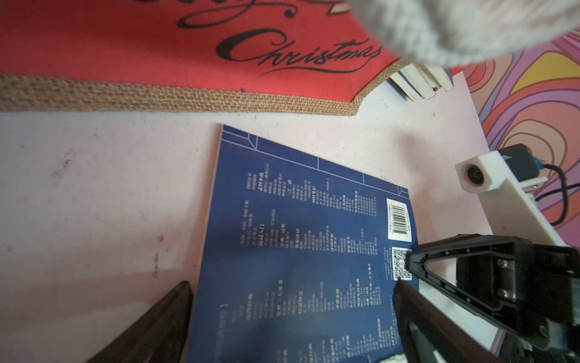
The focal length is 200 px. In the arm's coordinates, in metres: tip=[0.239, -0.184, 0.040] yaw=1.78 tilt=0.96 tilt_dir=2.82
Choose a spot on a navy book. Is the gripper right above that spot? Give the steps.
Navy book: at (311, 235)
Going straight down, the gripper lands at: (267, 286)
Offset right in the picture: about 0.032 m
Offset up in the picture: about 0.027 m
Picture right, in the arm's axes = (cos(yaw), sin(yaw)) = (cos(1.78), sin(1.78)) = (-0.208, 0.978)
Picture up, in the arm's axes = (-sin(yaw), cos(yaw)) = (-0.978, -0.208)
Move = offset right * picture right + offset up * picture up = 0.032 * (-0.208, 0.978) + 0.027 * (-0.978, -0.208) = (-0.033, 0.026) m
New position = tip + move = (0.239, -0.184) + (-0.033, 0.026) = (0.206, -0.158) m
Length of the move = sqrt((-0.033)^2 + 0.026^2) = 0.042 m
Lined up (within 0.02 m)? 0.042 >= 0.02, so no
